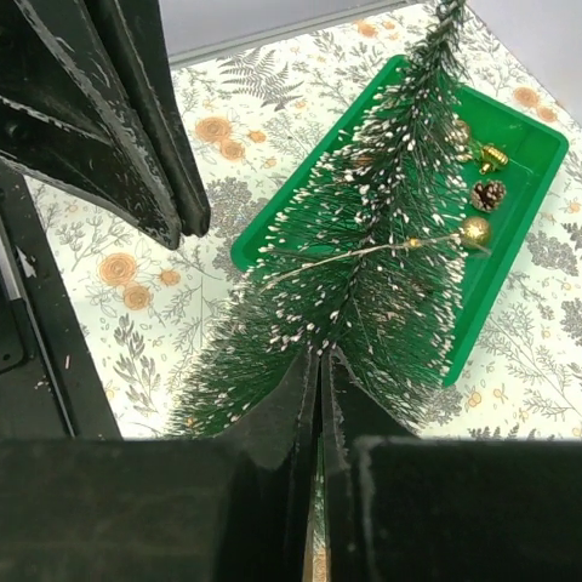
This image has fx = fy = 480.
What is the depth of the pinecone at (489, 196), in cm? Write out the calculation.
Physical size ~ 3.7 cm
Edges: (471, 196), (503, 196)
Apparent size = 503 - 471 = 32 px
Depth = focal length * physical size / apparent size = 480 * 3.7 / 32 = 55.5 cm
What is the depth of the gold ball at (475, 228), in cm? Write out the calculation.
Physical size ~ 3.7 cm
Edges: (475, 216), (475, 249)
Apparent size = 249 - 216 = 33 px
Depth = focal length * physical size / apparent size = 480 * 3.7 / 33 = 53.8 cm
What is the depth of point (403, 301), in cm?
15.1
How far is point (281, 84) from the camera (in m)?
0.648
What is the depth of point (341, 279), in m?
0.146
